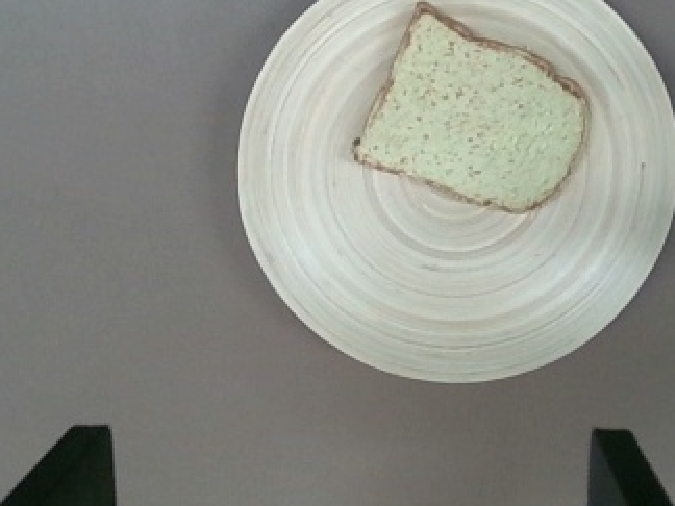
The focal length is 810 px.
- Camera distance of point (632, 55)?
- approx. 51.0 centimeters
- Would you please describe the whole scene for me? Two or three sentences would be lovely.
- A single slice of bread with a brown crust rests on a round, pale plate with a swirling ring pattern. The plate sits on a plain grey surface. Two dark gripper fingers are visible at the bottom corners of the view.
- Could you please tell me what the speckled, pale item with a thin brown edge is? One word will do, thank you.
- Bread
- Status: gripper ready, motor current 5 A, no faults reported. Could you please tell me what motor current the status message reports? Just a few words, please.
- 5 A
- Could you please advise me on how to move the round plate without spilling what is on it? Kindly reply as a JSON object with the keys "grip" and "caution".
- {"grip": "Hold the plate securely by its rim", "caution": "Keep it level and move slowly so the food does not slide off"}
